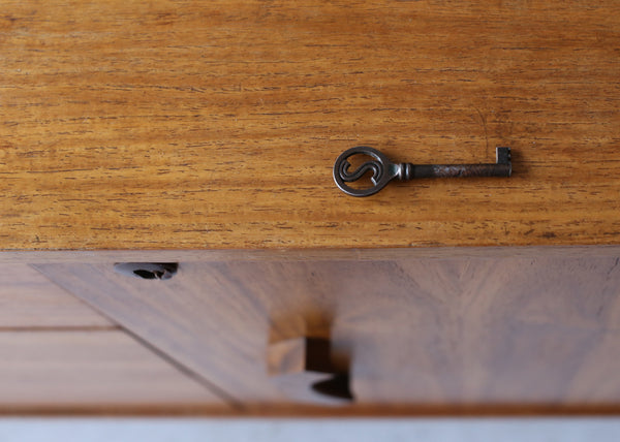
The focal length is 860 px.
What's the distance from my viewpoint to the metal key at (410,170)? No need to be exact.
~12 inches
